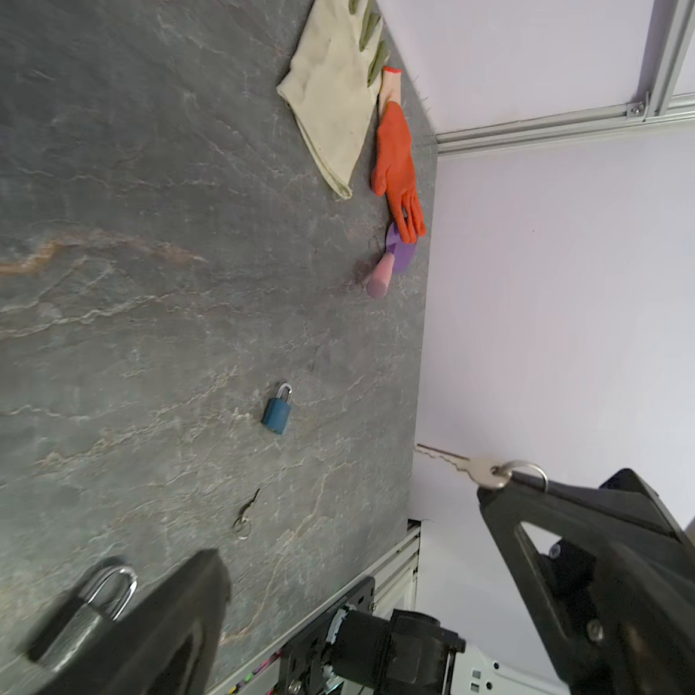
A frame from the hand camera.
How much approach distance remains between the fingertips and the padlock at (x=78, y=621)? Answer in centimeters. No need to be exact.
7 cm

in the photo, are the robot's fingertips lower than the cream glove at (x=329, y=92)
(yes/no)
Yes

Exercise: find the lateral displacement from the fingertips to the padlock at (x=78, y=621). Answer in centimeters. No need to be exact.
Left: 17 cm

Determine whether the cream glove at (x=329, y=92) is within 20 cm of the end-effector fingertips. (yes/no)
No

